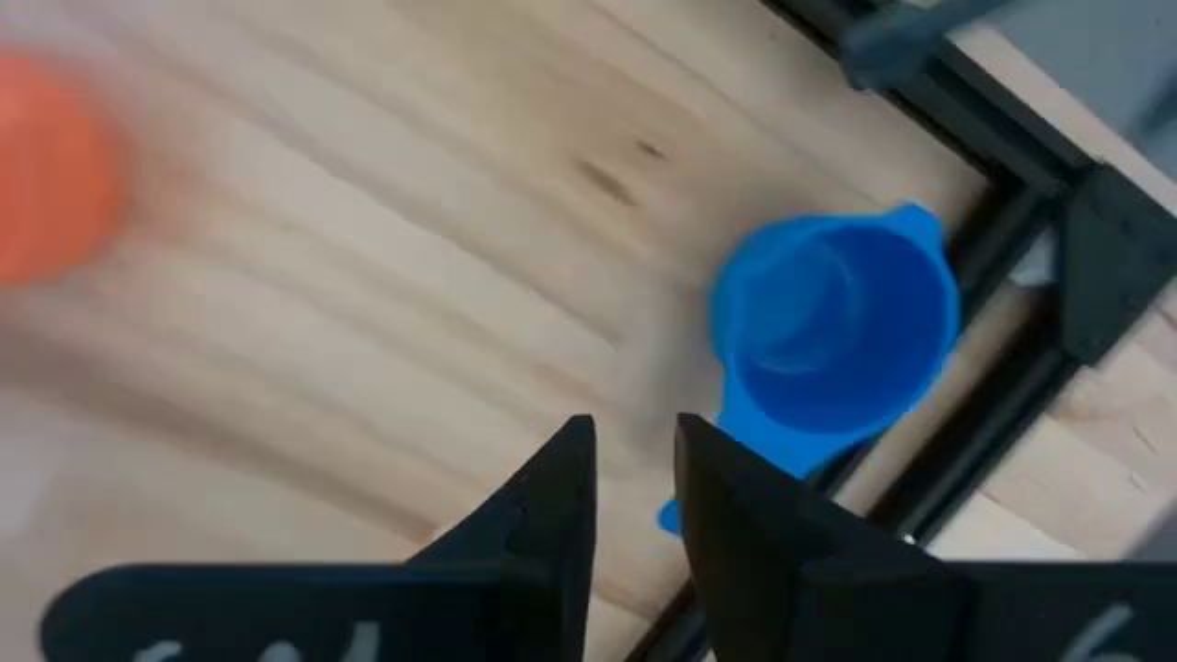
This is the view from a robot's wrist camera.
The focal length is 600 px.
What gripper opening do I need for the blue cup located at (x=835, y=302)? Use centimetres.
8.3
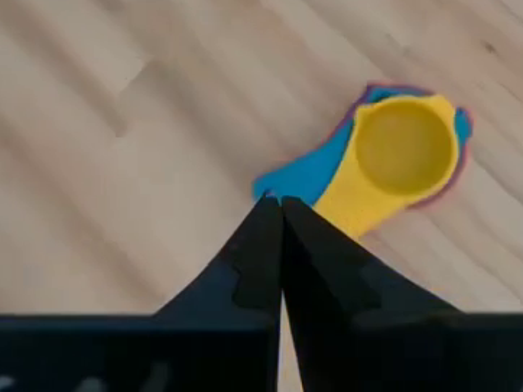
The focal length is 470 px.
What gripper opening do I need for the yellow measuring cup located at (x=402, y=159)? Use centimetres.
6.3
